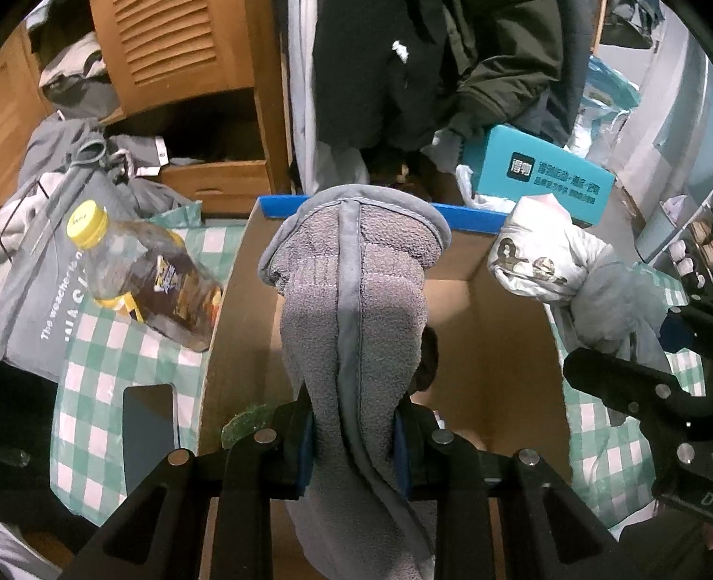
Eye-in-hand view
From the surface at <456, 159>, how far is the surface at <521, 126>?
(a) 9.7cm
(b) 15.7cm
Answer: b
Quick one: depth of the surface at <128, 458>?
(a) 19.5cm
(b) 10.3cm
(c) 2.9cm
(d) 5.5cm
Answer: a
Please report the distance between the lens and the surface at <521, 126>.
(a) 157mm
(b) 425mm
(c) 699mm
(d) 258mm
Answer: b
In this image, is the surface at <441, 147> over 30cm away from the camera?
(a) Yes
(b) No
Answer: a
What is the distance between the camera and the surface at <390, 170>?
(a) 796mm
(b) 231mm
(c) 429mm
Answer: a
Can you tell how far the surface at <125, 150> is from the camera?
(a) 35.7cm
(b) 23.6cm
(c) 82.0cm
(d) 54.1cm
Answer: d
